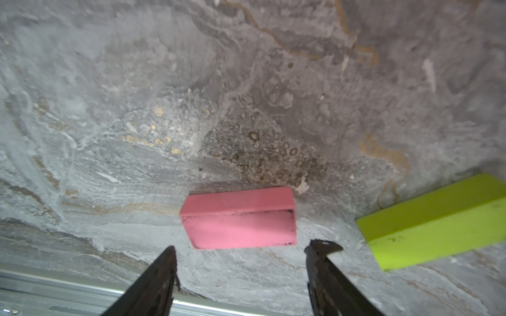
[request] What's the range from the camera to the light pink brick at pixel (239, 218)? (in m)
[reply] It's roughly 0.088 m from the lens.
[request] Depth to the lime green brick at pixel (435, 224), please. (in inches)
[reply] It's 3.2 in away.
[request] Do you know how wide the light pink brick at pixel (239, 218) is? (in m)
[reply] Just about 0.030 m.
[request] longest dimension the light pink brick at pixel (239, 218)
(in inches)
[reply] It's 2.3 in long.
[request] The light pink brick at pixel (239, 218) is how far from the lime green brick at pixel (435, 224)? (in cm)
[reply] Estimated: 9.1 cm.
